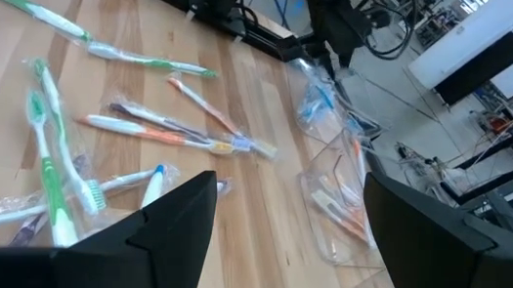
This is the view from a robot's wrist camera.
For someone facing the lens head-on, which arm, right or left, could reach the green-accented toothbrush near (64, 229) without crossing their body? right
Which way should the green-accented toothbrush near (64, 229) slide to reach the farther side edge of the photo, right or left? right
If the green toothbrush near (44, 15) were moved to the opposite side of the gripper, would it then be to the left of the gripper from the camera's view? no
Which thirds line could the green toothbrush near (44, 15) reach without crossing the centre of the frame: right or left? left
